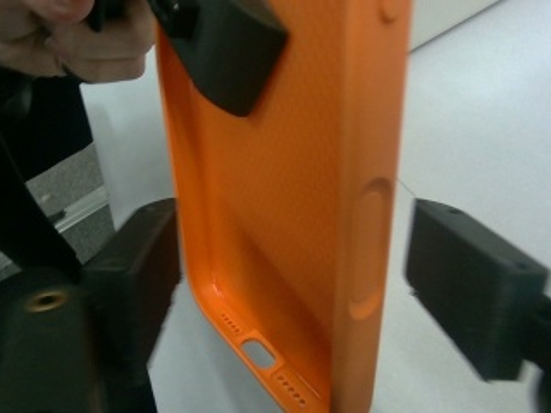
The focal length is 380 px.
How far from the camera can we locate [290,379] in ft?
0.355

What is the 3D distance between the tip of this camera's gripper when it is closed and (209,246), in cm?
2.7

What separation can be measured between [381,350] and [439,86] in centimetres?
20.1

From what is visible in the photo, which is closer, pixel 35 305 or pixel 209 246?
pixel 35 305

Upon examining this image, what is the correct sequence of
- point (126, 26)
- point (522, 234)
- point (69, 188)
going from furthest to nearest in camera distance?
point (69, 188), point (522, 234), point (126, 26)

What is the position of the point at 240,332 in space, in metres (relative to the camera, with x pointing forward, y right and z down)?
(0.115, -0.011, 0.039)

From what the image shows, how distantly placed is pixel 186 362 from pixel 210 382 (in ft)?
0.069

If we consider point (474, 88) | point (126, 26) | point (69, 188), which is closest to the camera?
point (126, 26)

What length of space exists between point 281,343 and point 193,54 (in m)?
0.076

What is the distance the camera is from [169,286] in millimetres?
107

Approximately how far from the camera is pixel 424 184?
0.248 meters

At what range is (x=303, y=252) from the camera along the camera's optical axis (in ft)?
0.262

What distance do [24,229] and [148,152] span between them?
21.9 centimetres

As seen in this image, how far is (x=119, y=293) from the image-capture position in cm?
8.1

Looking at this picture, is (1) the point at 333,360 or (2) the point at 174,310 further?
(2) the point at 174,310

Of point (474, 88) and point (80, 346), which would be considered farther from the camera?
point (474, 88)

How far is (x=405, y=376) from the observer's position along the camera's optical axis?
19.2 centimetres

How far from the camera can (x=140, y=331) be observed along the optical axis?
8.4cm

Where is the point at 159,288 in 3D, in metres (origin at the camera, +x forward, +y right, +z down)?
(0.098, -0.031, 0.022)

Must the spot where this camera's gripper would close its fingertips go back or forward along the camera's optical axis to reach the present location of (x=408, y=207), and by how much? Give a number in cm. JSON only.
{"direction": "forward", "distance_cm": 12.9}

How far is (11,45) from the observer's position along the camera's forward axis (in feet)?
0.555

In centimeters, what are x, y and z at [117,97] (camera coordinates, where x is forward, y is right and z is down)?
(40.5, -17.4, -12.1)

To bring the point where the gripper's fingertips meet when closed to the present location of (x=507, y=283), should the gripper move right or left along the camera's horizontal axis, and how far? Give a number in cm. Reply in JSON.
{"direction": "right", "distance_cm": 4.3}

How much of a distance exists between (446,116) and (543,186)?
79 mm

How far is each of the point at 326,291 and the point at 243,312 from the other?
0.045 m

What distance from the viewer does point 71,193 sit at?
4.695 feet

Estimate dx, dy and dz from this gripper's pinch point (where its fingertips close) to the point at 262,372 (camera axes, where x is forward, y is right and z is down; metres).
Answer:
(0.000, -0.008, 0.044)
